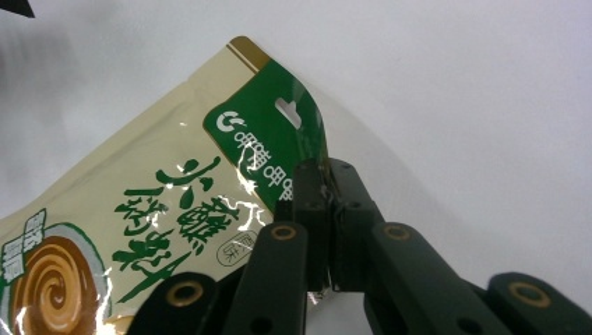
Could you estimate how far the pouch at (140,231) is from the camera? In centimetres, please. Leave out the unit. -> 12.2
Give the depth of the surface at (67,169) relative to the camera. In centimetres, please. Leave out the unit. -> 16.1
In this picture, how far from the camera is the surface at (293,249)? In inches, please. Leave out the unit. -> 2.6
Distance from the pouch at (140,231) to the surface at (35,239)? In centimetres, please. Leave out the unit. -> 5.2
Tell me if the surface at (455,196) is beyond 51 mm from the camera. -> yes
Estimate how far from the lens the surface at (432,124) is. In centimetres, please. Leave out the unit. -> 12.4
